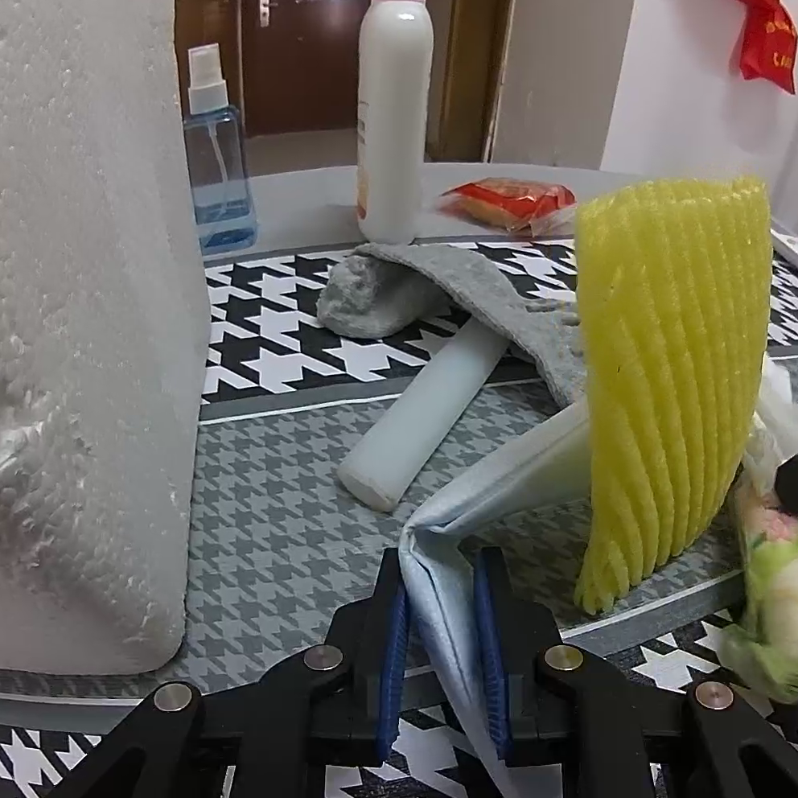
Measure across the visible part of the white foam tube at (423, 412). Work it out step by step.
True size ≈ 2.1 cm
Edge pixels: (400, 396), (449, 431)
Size in the image = √((449 - 400)² + (431 - 396)²) = 60 px
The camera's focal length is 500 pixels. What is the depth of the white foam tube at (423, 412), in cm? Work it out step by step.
Distance = focal length · true size / size in the image = 500 · 2.1 / 60 = 17.5 cm
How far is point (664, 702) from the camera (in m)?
0.067
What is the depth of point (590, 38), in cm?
102.1
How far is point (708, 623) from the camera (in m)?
0.135
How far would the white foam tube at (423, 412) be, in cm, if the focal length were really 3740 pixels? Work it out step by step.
Distance = focal length · true size / size in the image = 3740 · 2.1 / 60 = 130.9 cm
